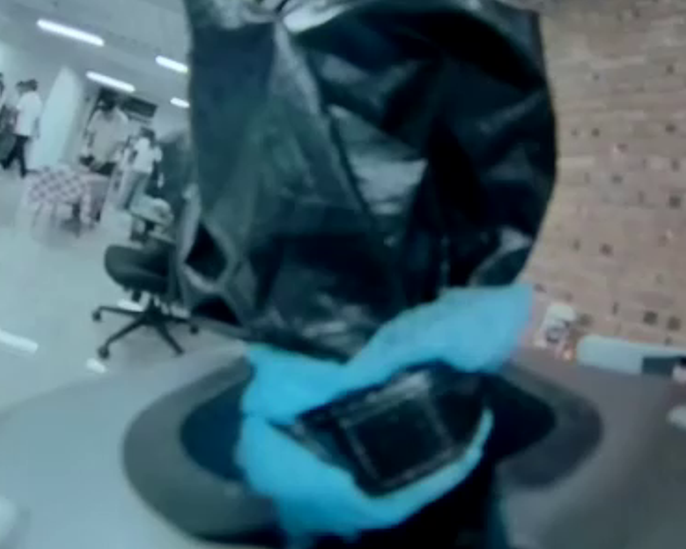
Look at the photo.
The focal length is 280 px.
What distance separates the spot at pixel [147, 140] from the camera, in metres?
3.579 m from the camera.

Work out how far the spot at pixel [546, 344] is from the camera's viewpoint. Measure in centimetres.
Somewhere near 75.2 cm.

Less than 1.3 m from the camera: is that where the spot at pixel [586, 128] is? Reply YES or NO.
YES

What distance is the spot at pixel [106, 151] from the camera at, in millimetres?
It's 2328 mm away.

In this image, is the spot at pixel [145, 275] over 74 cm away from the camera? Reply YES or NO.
YES

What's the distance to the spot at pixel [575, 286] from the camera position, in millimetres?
About 750 mm from the camera.

